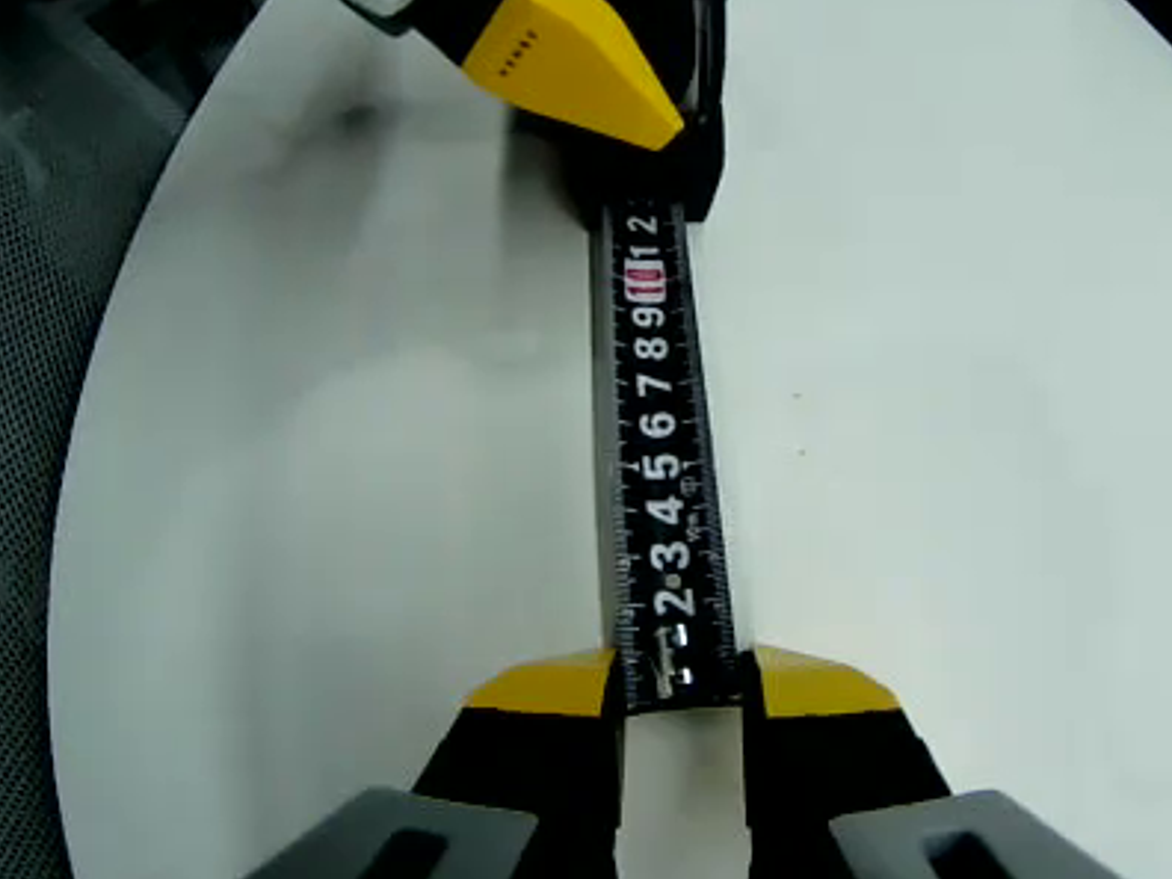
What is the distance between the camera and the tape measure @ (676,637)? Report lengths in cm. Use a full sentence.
In this image, the depth of the tape measure @ (676,637) is roughly 11.3cm.
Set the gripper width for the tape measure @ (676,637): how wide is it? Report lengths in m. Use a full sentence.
The tape measure @ (676,637) is approximately 0.022m in width.
